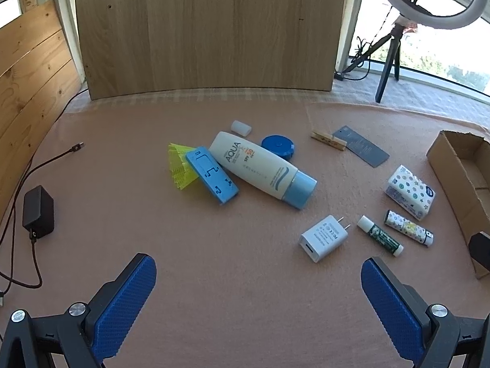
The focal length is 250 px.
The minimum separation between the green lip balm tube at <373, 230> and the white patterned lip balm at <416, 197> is 6 cm.
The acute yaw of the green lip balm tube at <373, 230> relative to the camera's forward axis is 43°.
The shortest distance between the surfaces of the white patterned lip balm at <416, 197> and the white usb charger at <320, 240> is 10 cm.
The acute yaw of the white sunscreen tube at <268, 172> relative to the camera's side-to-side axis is 29°.
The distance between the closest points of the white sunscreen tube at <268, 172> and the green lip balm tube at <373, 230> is 7 cm.
